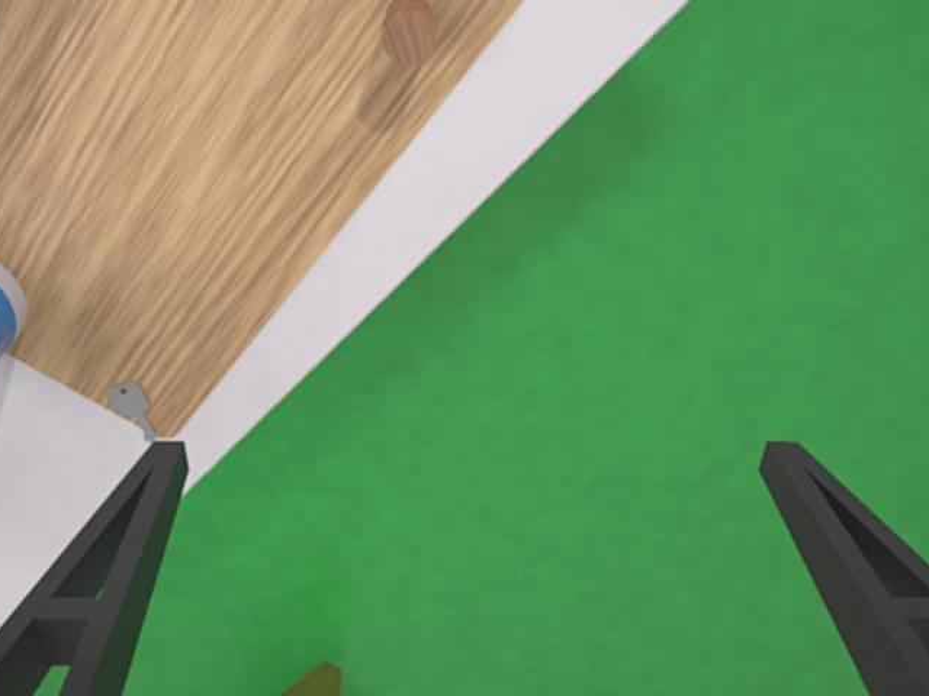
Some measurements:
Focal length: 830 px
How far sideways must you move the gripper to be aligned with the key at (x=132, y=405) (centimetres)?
left by 17.2 centimetres
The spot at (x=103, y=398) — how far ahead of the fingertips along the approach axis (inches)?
approx. 12.4 inches
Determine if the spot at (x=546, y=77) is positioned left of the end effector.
no
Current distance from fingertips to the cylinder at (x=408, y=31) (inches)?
approx. 10.8 inches
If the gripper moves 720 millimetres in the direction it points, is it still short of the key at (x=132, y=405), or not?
no
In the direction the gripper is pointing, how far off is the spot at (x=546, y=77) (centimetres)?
approx. 31.9 centimetres
